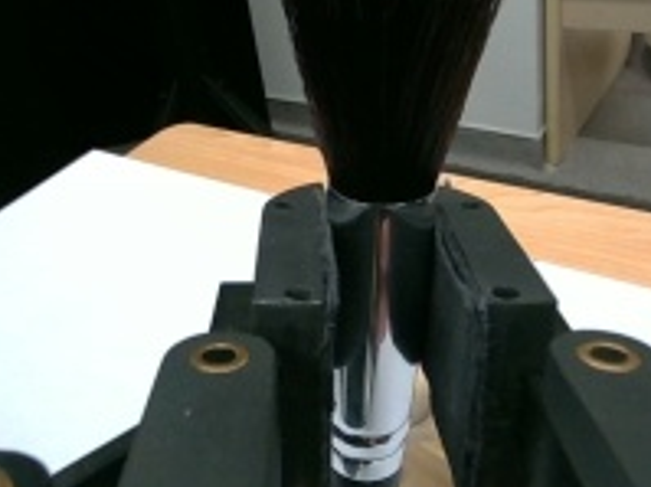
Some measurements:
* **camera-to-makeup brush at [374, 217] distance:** 90 mm.
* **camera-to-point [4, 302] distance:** 464 mm.
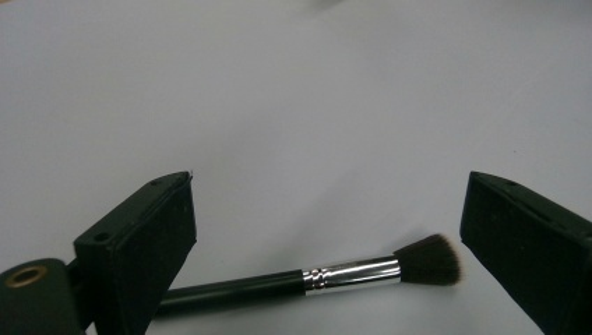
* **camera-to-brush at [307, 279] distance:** 146 mm.
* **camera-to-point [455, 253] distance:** 155 mm.
